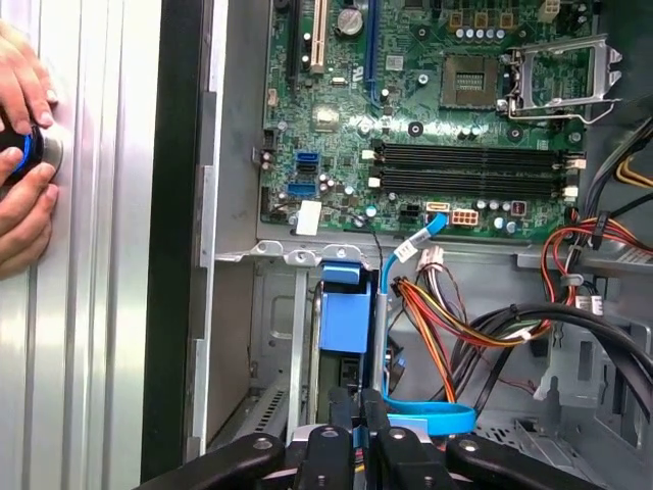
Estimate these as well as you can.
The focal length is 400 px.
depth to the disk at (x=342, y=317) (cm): 18.1
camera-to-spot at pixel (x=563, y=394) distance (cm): 26.5
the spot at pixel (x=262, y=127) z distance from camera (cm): 32.4
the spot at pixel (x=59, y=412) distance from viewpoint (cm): 36.8
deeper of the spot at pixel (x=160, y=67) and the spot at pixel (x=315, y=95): spot at pixel (x=315, y=95)
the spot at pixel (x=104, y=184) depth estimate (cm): 35.8
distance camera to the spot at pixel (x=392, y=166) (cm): 31.2
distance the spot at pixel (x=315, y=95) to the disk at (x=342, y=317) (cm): 20.6
